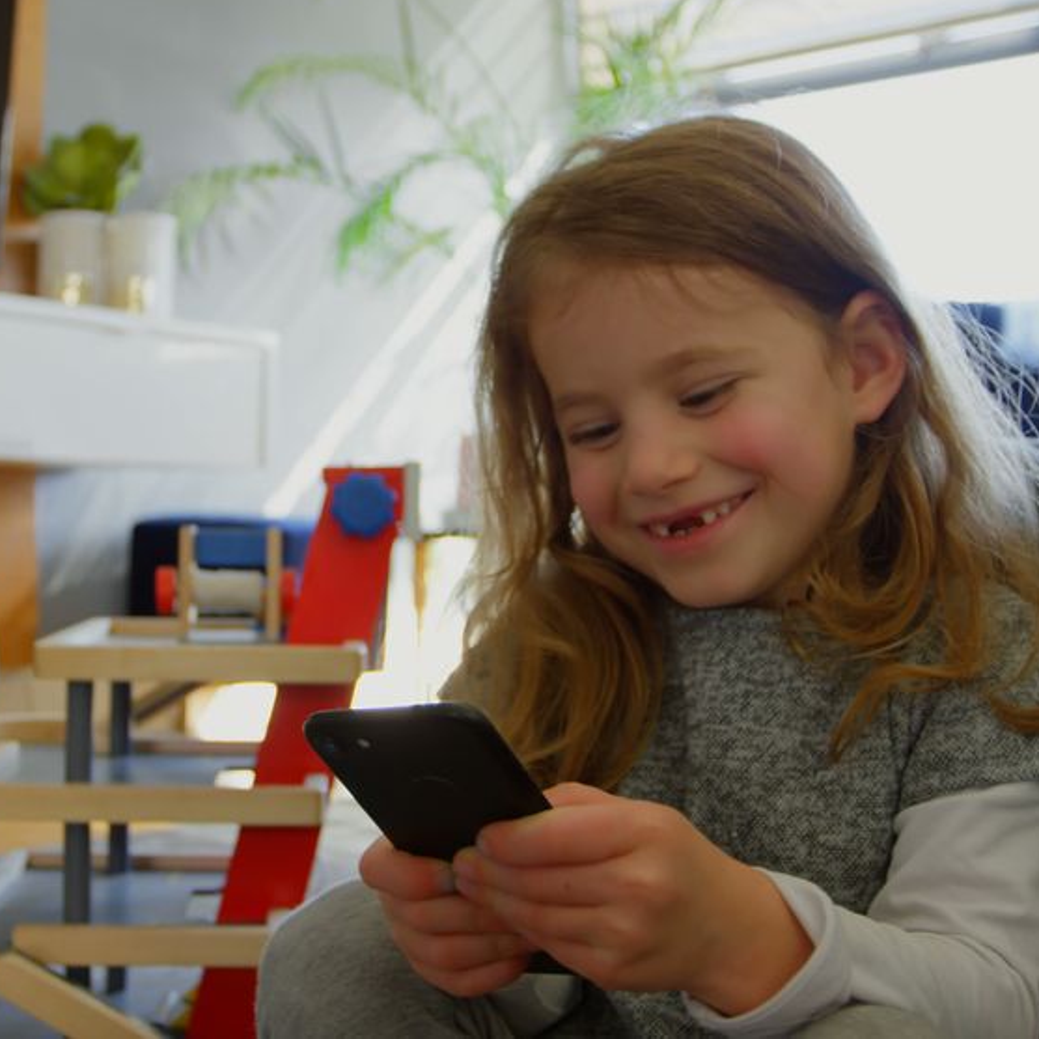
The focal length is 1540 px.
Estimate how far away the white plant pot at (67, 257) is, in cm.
263.5
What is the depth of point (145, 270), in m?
2.65
